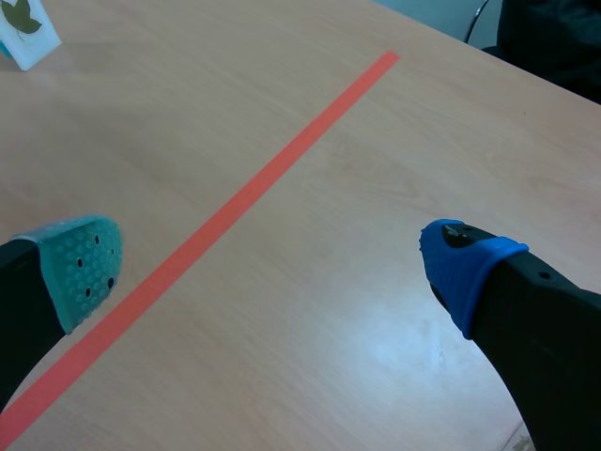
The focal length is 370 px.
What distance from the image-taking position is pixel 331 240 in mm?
331

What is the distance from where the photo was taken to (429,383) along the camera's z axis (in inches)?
10.80

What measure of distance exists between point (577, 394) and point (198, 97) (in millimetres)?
423

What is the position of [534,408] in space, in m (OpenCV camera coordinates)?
(0.046, 0.037, 0.072)

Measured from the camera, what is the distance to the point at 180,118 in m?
0.39

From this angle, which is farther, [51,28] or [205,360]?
[51,28]

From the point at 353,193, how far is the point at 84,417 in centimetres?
27.9

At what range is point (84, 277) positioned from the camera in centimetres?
9.3

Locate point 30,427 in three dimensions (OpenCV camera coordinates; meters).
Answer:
(-0.180, 0.133, 0.236)

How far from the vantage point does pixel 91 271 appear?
9.5cm

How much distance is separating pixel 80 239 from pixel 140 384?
0.21 meters

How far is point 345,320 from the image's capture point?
0.964 ft

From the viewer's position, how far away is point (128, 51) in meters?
0.44

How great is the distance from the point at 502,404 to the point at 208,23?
533 mm

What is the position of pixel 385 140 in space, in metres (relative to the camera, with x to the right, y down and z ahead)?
(0.087, -0.091, 0.403)

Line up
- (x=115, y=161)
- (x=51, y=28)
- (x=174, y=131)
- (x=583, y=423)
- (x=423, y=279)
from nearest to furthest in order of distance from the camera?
(x=583, y=423)
(x=423, y=279)
(x=115, y=161)
(x=174, y=131)
(x=51, y=28)

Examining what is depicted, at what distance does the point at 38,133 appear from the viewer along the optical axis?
363 millimetres

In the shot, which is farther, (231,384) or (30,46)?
(30,46)

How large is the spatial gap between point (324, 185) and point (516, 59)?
50.7 cm

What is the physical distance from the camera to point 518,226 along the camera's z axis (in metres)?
0.36

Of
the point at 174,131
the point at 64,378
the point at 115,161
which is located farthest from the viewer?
the point at 174,131

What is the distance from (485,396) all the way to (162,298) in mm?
258

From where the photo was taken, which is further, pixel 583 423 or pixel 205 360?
pixel 205 360
